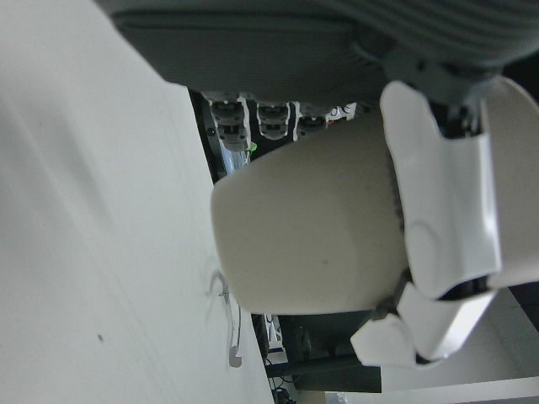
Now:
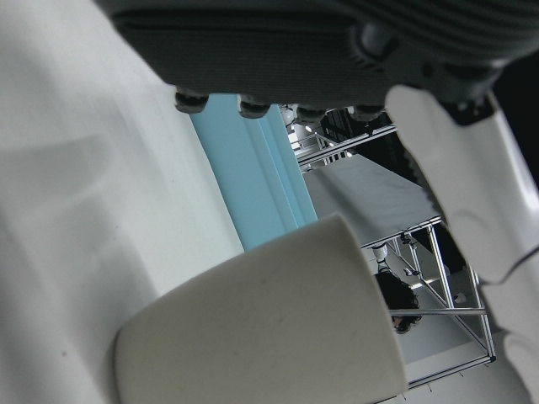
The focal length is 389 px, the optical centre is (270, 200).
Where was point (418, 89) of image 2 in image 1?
on the gripper
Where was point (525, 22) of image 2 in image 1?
on the gripper
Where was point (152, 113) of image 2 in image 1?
out of view
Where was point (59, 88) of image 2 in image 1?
out of view
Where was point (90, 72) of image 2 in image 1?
out of view
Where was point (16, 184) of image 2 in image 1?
out of view
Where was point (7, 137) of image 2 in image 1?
out of view
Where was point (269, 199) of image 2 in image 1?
out of view
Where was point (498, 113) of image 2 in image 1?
on the gripper
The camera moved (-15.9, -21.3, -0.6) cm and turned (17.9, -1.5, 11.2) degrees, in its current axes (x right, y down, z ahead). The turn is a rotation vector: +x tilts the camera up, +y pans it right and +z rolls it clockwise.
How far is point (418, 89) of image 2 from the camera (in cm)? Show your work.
In image 1: it moves with the camera, so can't triangulate
Depth ≈ 7.6 cm
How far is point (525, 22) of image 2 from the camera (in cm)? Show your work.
In image 1: it moves with the camera, so can't triangulate
Depth ≈ 5.9 cm
